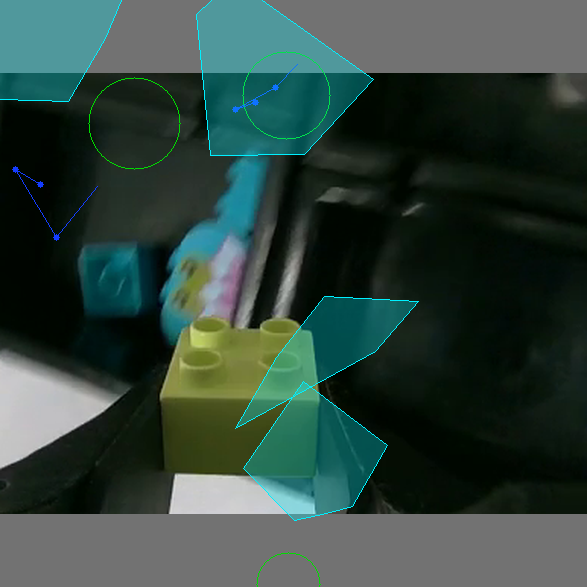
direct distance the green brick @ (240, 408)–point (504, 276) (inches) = 7.2
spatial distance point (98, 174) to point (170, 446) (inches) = 9.1
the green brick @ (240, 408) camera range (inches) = 4.6
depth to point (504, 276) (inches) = 10.5
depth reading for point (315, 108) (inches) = 8.0
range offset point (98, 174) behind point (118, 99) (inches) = 3.6
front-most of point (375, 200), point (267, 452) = point (267, 452)
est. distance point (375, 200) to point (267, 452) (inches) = 4.2
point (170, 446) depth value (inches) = 4.7
